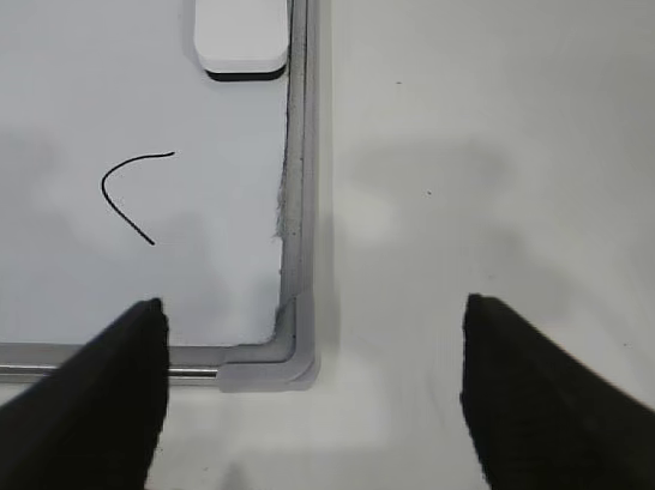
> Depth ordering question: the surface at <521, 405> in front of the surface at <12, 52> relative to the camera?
Yes.
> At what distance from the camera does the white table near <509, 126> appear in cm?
39.5 centimeters.
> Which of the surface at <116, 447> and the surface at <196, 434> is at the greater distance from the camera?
The surface at <196, 434>.
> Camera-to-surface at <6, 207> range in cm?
33.6 centimeters.
